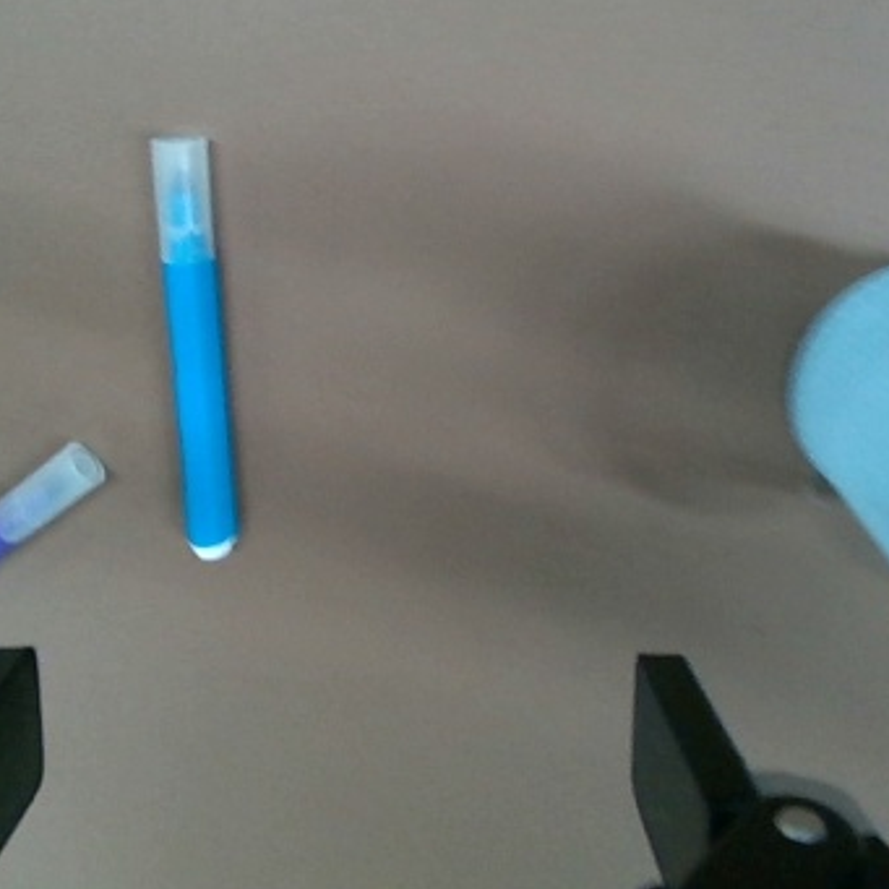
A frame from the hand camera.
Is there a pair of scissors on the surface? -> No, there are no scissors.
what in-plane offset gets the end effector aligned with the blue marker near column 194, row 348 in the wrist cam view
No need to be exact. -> left by 0.05 metres and up by 0.03 metres
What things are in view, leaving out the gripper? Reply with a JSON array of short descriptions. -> ["blue marker with a clear cap", "purple-blue marker with a clear cap, partly out of view", "light blue rounded object, partly out of view"]
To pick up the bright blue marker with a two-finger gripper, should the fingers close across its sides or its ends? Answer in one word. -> Sides
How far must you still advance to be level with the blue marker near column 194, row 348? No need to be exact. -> 0.14 metres
